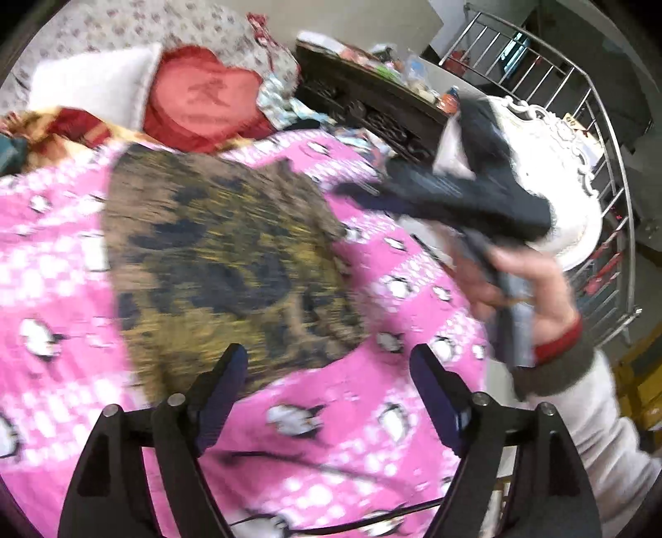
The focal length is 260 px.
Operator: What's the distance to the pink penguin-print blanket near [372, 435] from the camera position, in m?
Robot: It's about 0.215 m away.
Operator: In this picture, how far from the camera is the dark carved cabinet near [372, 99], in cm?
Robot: That's 78.1 cm.
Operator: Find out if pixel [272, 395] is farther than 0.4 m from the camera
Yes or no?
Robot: No
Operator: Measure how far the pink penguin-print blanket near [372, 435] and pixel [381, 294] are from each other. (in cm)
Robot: roughly 22.0 cm
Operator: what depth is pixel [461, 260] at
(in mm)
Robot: About 182 mm from the camera.
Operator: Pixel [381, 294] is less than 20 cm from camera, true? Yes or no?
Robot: No
